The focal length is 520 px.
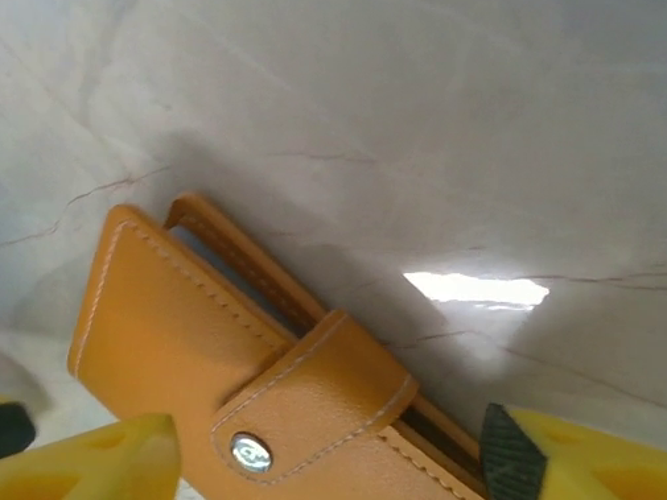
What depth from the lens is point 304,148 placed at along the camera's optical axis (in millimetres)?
95

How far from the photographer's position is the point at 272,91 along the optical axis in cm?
9.3

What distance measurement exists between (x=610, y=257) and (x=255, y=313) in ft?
0.199

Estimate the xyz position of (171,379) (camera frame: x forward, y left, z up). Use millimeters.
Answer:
(116, 37, -29)

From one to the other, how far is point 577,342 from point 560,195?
2.7 centimetres

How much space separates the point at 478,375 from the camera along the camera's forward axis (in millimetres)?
101

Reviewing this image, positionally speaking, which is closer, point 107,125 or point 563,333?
point 563,333

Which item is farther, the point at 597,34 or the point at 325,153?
the point at 325,153

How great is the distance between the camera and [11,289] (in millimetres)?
167

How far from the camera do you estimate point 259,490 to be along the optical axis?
0.394 ft

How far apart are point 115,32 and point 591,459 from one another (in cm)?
11.2

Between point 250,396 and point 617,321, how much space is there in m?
0.067

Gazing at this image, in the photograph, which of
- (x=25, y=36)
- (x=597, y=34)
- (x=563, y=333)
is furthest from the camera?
(x=25, y=36)

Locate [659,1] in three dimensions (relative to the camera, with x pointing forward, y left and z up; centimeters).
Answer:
(6.4, -4.1, 3.1)

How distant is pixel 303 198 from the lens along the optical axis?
10.1 centimetres

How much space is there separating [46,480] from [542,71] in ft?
0.291

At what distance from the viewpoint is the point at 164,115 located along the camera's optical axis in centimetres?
10.6

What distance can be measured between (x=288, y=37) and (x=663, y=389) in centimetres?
8.6

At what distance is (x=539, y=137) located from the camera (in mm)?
77

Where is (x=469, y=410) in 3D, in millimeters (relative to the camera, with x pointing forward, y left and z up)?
(106, -28, -33)

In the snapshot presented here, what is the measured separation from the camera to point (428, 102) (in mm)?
82

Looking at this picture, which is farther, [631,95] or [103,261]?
[103,261]

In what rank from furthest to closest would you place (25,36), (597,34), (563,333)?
(25,36) → (563,333) → (597,34)
